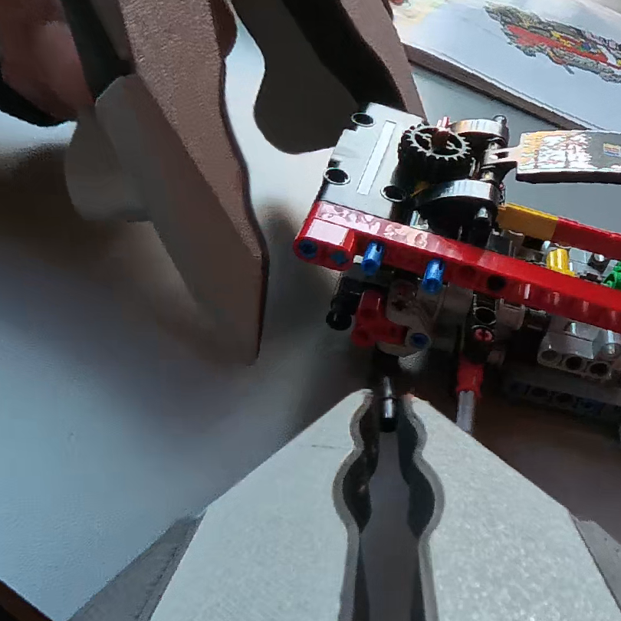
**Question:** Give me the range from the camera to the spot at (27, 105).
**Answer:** 23.6 cm

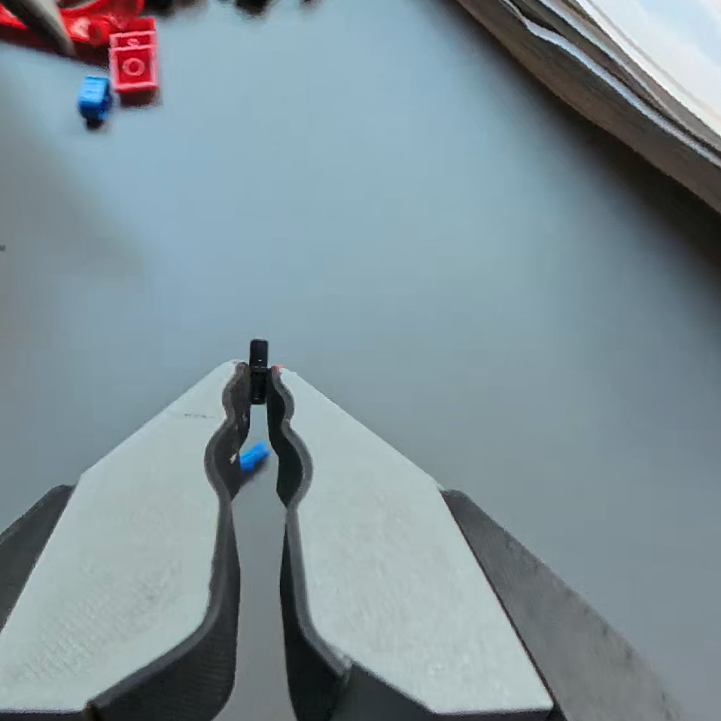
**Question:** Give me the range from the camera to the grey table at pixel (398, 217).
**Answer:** 21.8 cm

